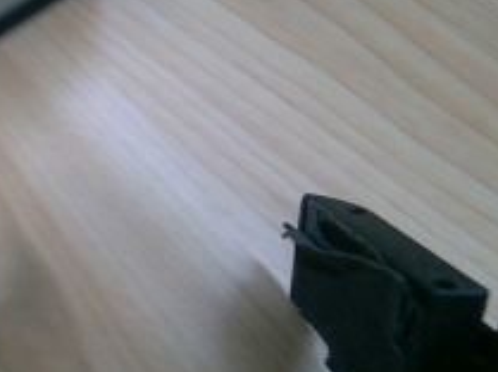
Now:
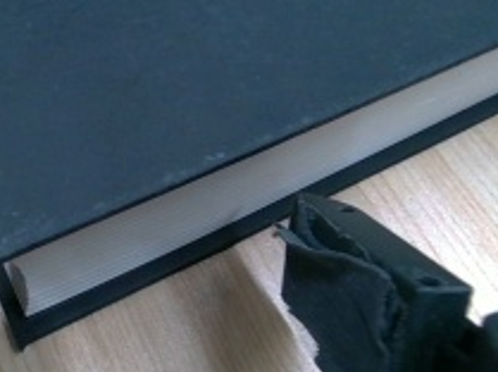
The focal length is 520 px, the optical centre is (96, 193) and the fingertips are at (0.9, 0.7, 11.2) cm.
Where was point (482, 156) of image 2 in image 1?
[53, 58]
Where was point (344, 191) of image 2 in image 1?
out of view
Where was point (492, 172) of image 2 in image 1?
[67, 76]
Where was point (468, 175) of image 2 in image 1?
[44, 83]
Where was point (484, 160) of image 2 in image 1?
[57, 64]
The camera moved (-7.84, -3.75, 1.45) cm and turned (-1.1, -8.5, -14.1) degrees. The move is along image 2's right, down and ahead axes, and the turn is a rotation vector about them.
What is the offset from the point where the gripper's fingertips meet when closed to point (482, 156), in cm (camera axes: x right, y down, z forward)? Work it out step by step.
In image 1: (53, 58)
Lens distortion: small
Without the rotation = (53, 58) rotated by (1.1, 8.5, 14.1) degrees = (165, 50)
Shift in x = 165 − 482 = -317 px
Pixels from centre = 165 − 96 = 69 px
Depth = (focal length × move right − pixels from centre × move ahead) ÷ shift = (520 × (-7.84) − 69 × 1.45) ÷ (-317) = (-4076.8 − 100.05) ÷ (-317) = -4176.85 ÷ (-317) = 13.2 cm
Right of the camera = (x − centre x) × depth ÷ focal length = (482 − 96) × 13.2 ÷ 520 = 9.8 cm
Down from the camera = (y − centre y) × depth ÷ focal length = (156 − 193) × 13.2 ÷ 520 = -0.9 cm
From the fingertips = (right, down, depth) − fingertips = (9.8, -0.9, 13.2) − (0.9, 0.7, 11.2) = (8.9, -1.6, 2.0) cm
Between the fingers? no
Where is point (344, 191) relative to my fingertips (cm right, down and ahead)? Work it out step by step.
In image 1: out of view, so can't triangulate
Estimated depth ≈ 12.2 cm
Right of the camera = (x − centre x) × depth ÷ focal length = (344 − 96) × 12.2 ÷ 520 = 5.8 cm
Down from the camera = (y − centre y) × depth ÷ focal length = (191 − 193) × 12.2 ÷ 520 = 0.0 cm
From the fingertips = (right, down, depth) − fingertips = (5.8, 0.0, 12.2) − (0.9, 0.7, 11.2) = (4.9, -0.7, 1.0) cm
Between the fingers? maybe
